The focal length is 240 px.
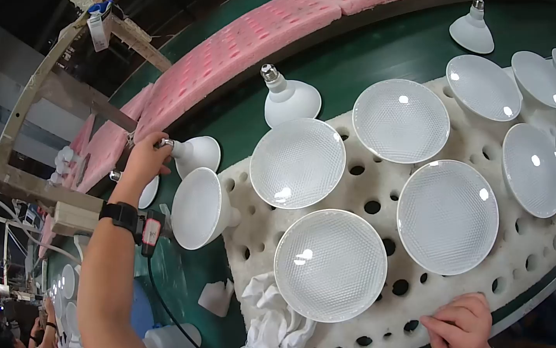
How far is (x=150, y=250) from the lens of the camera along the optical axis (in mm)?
299

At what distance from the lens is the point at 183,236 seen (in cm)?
31.6

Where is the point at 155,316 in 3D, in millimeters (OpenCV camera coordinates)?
(-297, 324, 434)

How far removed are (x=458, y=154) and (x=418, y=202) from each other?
15.2 cm

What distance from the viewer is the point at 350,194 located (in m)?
0.32

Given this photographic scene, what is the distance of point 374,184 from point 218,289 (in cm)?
31.7

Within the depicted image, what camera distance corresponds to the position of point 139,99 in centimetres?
68.2

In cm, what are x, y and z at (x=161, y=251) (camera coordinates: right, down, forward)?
(-27.5, 17.3, 48.7)

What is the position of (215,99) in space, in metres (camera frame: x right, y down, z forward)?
(-0.160, -0.190, 0.571)

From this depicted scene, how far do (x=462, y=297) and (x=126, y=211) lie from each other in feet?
1.51

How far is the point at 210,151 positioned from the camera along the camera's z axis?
1.628 feet

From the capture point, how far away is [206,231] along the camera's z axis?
294 millimetres

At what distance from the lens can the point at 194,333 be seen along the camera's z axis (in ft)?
1.24

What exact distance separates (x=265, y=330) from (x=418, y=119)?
0.31 meters

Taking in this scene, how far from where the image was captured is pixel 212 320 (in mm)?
382

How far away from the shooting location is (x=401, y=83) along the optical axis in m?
0.25
